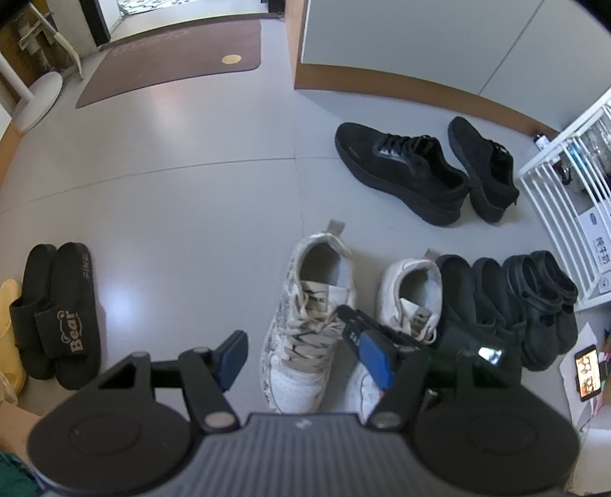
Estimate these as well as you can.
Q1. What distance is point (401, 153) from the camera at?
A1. Estimated at 44.8 centimeters.

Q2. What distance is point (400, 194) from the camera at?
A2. Estimated at 50.1 centimeters.

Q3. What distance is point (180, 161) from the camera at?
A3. Estimated at 50.1 centimeters.

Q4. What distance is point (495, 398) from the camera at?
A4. Estimated at 6.0 centimeters.

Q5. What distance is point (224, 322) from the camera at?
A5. Estimated at 43.3 centimeters.

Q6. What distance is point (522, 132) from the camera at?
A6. Estimated at 66.4 centimeters.

